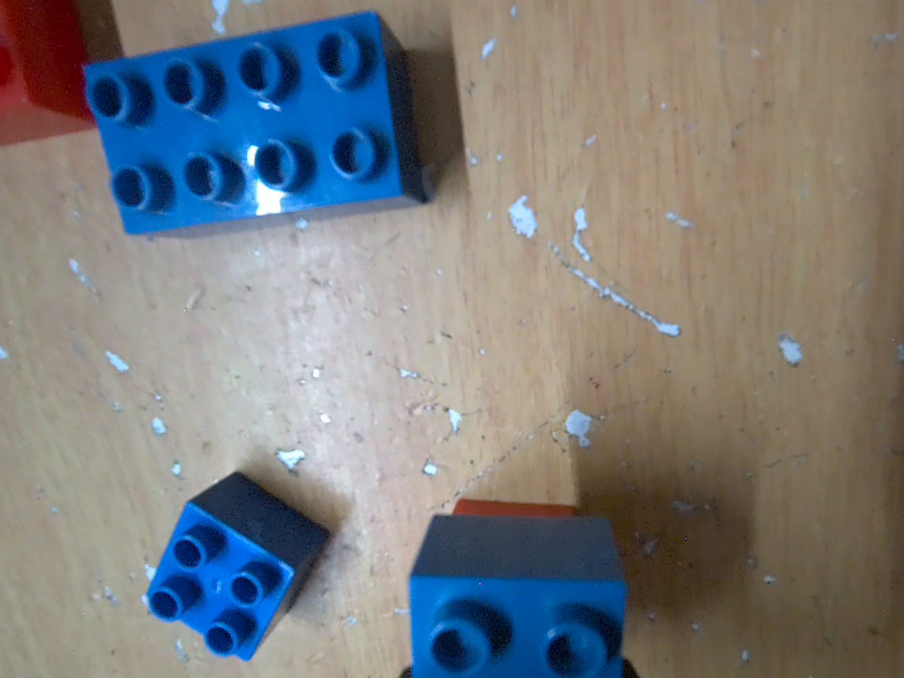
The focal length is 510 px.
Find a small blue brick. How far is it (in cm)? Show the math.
Position in the image: (244, 546)
Edge pixels: (174, 530), (290, 603)
Size in the image = sqrt((290 - 174)**2 + (603 - 530)**2) = 137 px
Physical size ~ 3.2 cm
Depth = focal length * physical size / size in the image = 510 * 3.2 / 137 = 11.9 cm
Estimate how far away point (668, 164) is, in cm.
11.2
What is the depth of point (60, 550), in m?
0.155
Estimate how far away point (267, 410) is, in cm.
13.7
